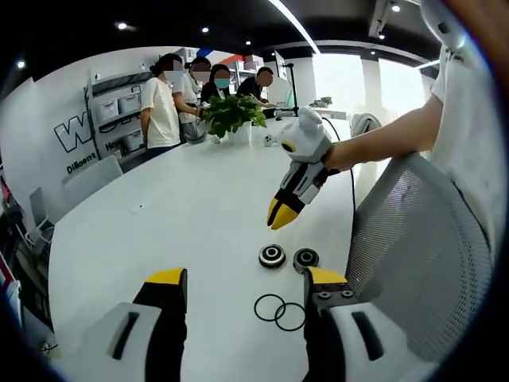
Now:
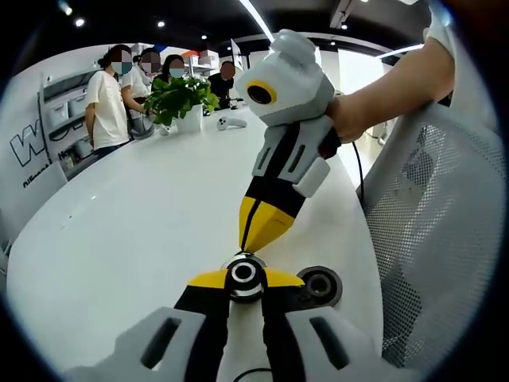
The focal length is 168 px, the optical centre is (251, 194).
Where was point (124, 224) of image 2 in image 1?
[197, 215]
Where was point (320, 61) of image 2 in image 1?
[362, 70]
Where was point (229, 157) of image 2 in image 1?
[272, 175]
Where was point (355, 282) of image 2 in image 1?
[330, 263]
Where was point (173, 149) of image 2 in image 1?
[228, 160]
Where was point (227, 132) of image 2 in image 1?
[271, 148]
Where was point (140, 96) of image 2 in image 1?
[190, 102]
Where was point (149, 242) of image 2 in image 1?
[219, 228]
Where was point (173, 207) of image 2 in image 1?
[233, 208]
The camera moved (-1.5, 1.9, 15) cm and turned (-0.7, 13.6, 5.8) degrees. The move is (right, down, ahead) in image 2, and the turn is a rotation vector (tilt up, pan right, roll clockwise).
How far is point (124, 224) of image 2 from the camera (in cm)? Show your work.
In image 1: (197, 215)
Lens distortion: too large to triangulate
Estimated depth ≈ 21.1 cm
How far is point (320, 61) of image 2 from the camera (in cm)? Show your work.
In image 1: (362, 70)
Lens distortion: too large to triangulate
Estimated depth ≈ 379.4 cm
